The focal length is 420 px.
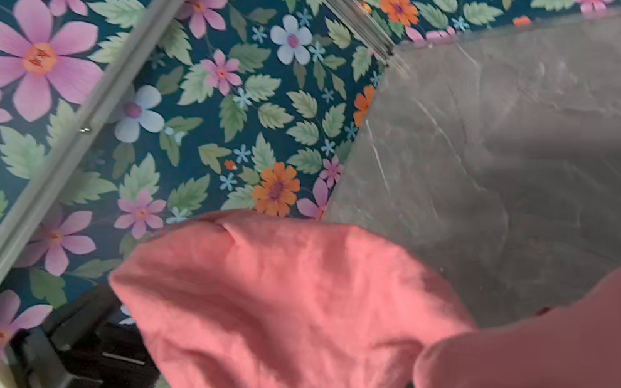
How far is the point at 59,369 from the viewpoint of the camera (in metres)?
0.299

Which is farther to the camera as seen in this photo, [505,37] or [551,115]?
[505,37]

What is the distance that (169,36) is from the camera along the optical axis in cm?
73.4

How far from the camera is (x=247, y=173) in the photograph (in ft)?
2.736

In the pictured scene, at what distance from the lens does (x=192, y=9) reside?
0.746m

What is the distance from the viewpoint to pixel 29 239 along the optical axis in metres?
0.680

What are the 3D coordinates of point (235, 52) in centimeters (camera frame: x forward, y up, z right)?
(79.3, 23.8, -12.4)

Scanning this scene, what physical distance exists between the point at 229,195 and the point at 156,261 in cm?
52.8

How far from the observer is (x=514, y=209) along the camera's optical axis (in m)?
0.525

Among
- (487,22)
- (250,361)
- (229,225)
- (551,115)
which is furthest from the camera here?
(487,22)

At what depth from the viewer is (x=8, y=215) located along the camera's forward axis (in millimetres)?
655

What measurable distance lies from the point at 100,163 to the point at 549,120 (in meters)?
0.652

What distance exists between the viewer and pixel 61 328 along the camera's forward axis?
0.324m

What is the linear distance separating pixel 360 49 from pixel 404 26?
0.410ft

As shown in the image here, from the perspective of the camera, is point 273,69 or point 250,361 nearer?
point 250,361

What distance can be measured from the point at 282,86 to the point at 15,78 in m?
0.377

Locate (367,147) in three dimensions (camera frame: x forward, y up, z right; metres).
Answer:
(0.826, 0.087, 0.117)

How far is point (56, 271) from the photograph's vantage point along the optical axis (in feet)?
2.303

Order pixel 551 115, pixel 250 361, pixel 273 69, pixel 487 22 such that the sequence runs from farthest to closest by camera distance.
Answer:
pixel 273 69 > pixel 487 22 > pixel 551 115 > pixel 250 361

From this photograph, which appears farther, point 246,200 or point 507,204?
point 246,200

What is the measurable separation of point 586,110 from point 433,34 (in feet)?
1.324

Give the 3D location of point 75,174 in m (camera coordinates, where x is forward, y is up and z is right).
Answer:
(0.696, 0.030, -0.312)

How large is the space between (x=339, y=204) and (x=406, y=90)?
0.814 feet
